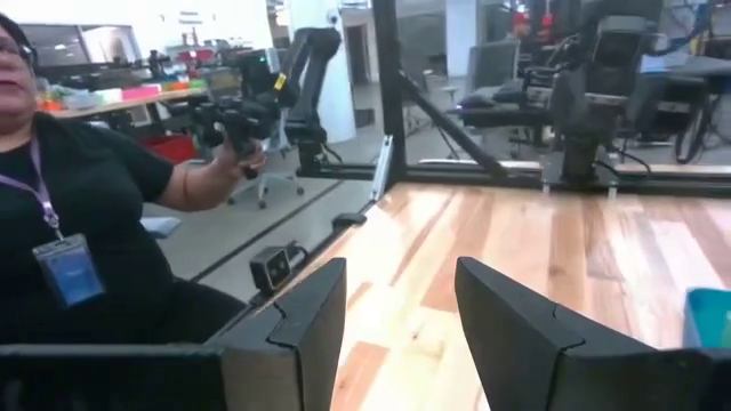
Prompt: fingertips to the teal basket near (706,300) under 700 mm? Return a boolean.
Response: true

